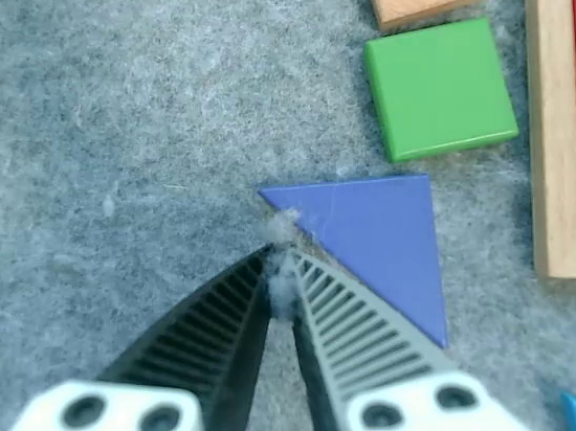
How wide must the gripper open to fit around the green square in m?
I'd put it at 0.035 m.
Determine the distance from the green square near [441, 96] to the dark blue triangle near [373, 224]. Use m.
Somewhere around 0.040 m.
